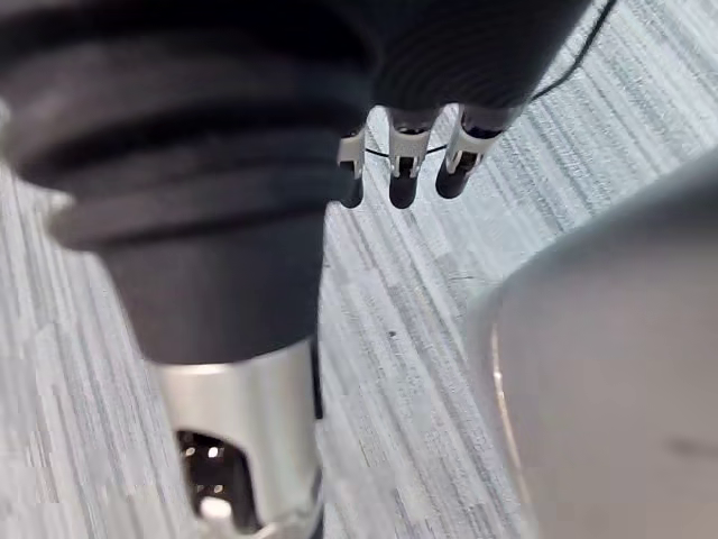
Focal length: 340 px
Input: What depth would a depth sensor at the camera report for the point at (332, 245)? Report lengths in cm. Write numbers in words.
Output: seventy-one centimetres
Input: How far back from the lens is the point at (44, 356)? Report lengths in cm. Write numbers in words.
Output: one hundred twelve centimetres
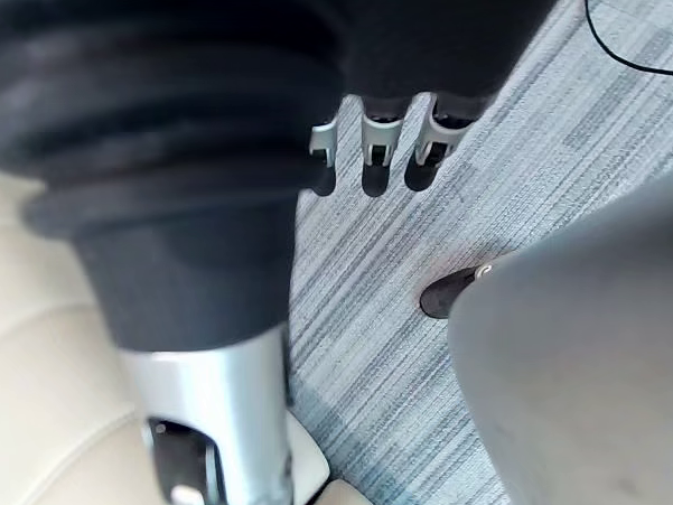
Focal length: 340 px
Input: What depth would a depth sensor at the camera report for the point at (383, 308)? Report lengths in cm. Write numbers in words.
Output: fifty-eight centimetres
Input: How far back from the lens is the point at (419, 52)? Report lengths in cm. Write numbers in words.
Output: six centimetres
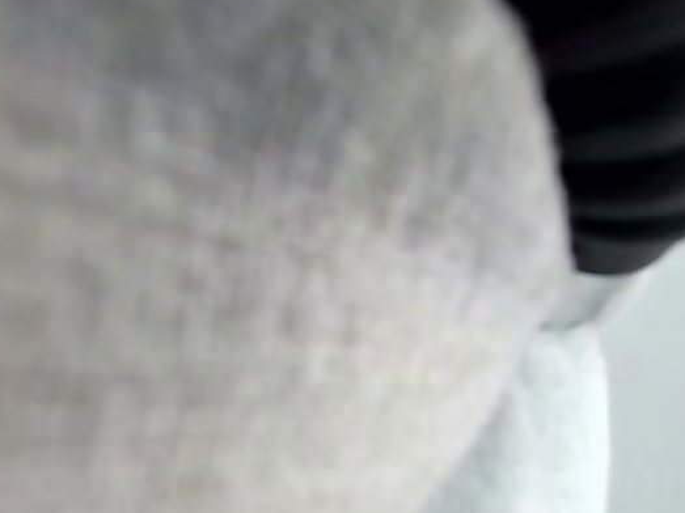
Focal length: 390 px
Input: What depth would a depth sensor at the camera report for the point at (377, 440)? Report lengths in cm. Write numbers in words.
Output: eight centimetres
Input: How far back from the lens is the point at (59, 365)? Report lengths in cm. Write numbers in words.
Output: six centimetres
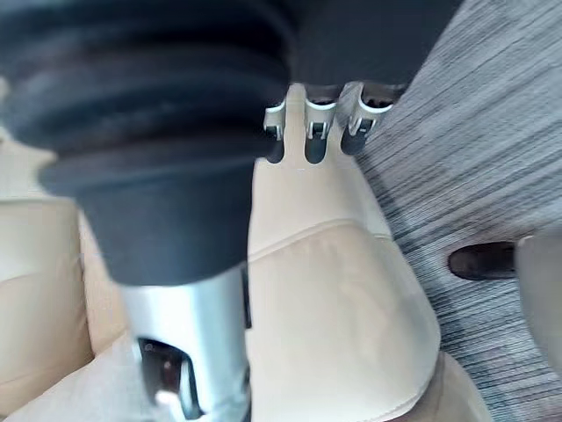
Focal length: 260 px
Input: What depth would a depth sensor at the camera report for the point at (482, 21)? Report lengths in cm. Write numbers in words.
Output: fifty-three centimetres
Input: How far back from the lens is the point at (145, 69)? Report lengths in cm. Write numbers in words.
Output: four centimetres
